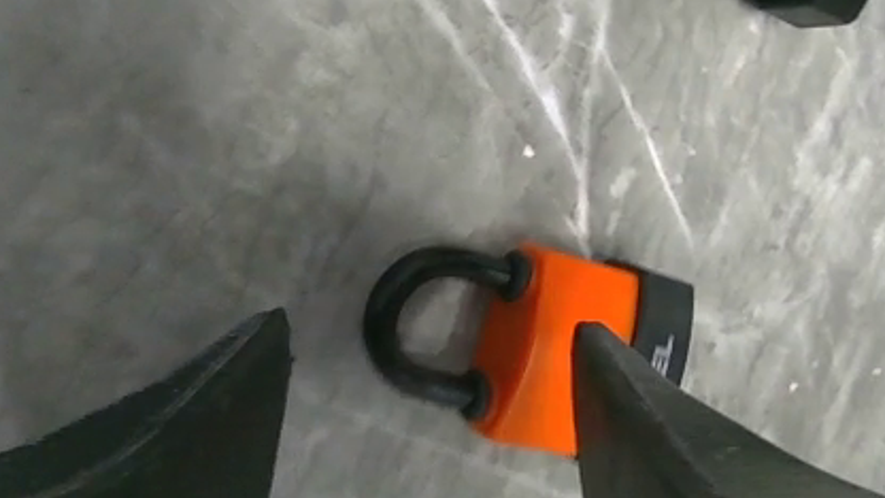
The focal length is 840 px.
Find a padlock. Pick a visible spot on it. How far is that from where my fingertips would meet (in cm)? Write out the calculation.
Where the fingertips would meet: pixel (432, 338), depth: about 14.9 cm
Padlock: pixel (513, 394), depth: about 16.8 cm
Ahead = object depth - fingertip depth = 16.8 - 14.9 = 1.9 cm
Right of the fingertips: about 1.6 cm
Down from the fingertips: about 1.4 cm
Total distance = sqrt(ahead^2 + right^2 + down^2) = sqrt(1.9^2 + 1.6^2 + 1.4^2) = 2.9 cm
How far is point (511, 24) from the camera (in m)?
0.176
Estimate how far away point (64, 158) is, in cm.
13.4
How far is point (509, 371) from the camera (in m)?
0.170
